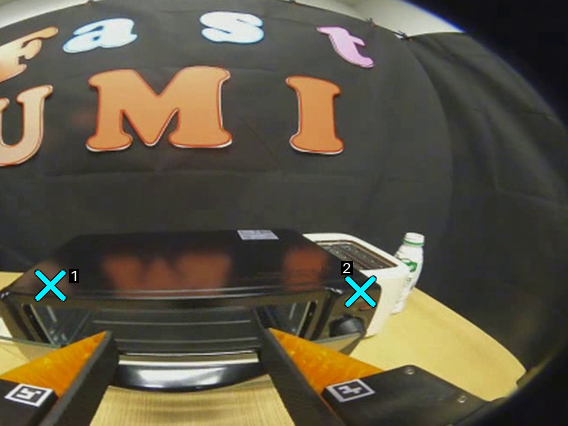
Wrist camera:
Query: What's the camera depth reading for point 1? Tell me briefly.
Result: The distance from the camera to point 1 is 17.9 centimeters.
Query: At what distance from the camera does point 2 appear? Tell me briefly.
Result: The depth at point 2 is 25.0 centimeters.
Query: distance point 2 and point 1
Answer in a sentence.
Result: A straight line from point 2 to point 1 would be 29.7 centimeters long.
